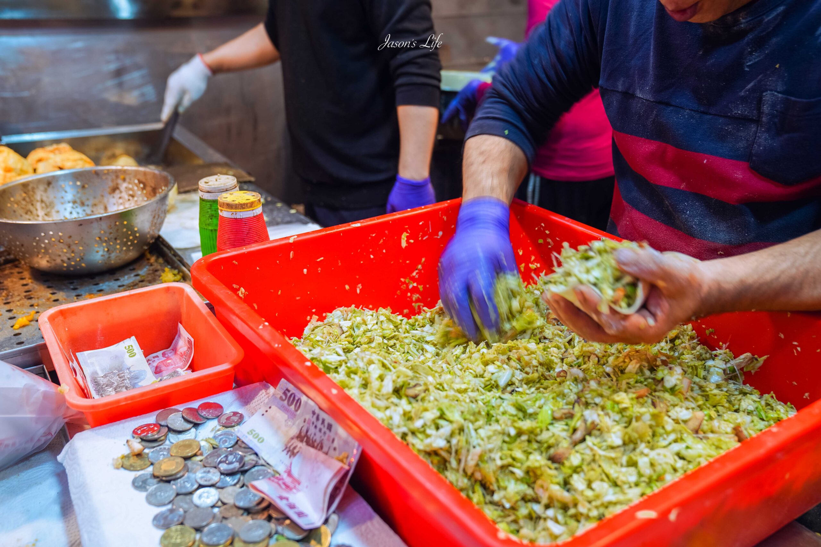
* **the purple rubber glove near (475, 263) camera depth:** 86.4 cm
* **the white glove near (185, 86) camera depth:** 160.3 cm
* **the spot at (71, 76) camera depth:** 186.0 cm
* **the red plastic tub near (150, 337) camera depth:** 89.0 cm
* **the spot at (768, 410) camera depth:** 76.3 cm
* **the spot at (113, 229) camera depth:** 100.6 cm
